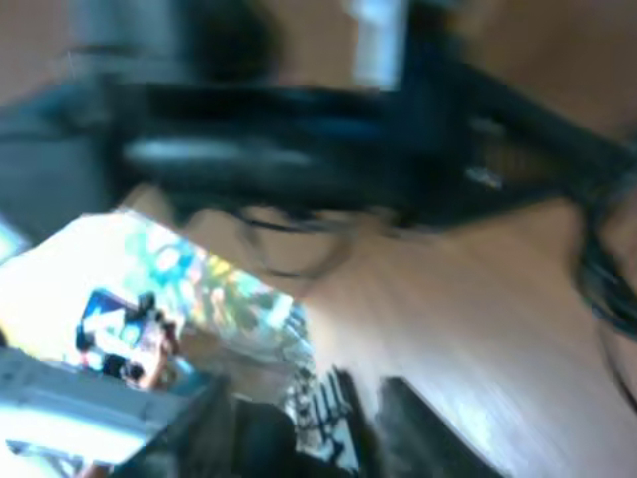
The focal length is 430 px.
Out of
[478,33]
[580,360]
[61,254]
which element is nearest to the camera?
[580,360]

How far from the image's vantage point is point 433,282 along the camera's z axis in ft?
1.727

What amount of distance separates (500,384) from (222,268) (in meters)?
2.285

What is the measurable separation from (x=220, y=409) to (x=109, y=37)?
15.6 cm

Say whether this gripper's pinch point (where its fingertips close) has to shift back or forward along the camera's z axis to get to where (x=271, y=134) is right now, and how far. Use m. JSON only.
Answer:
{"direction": "forward", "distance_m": 0.081}

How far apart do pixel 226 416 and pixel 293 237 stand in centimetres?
82.4

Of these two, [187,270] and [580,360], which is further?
[187,270]

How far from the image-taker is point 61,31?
2.394ft

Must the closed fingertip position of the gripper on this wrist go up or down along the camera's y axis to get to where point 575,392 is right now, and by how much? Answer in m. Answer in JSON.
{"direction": "down", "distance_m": 0.073}

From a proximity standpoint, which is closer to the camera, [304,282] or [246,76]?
[246,76]

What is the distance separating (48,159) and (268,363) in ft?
7.964

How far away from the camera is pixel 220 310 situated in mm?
2564

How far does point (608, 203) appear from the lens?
0.184m

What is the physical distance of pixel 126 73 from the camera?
172mm

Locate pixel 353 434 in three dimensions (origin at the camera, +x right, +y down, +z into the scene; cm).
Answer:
(3.8, 21.3, 46.8)

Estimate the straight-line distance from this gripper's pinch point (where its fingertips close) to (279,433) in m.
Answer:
0.312

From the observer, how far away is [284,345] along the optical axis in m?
2.589

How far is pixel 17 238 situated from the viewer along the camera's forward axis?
0.200 m

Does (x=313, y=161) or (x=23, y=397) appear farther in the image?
(x=23, y=397)

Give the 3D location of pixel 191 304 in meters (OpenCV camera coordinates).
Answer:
(-0.746, 0.386, 2.522)

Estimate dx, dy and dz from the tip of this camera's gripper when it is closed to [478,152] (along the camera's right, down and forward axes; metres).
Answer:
(0.066, -0.069, 0.078)

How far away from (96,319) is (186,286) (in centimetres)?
52.5

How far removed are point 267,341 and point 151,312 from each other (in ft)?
2.432

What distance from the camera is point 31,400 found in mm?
316

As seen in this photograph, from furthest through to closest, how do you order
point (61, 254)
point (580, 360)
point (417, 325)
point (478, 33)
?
1. point (61, 254)
2. point (478, 33)
3. point (417, 325)
4. point (580, 360)

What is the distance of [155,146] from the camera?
182mm

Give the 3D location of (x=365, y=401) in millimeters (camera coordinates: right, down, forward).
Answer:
(57, 196, 521)
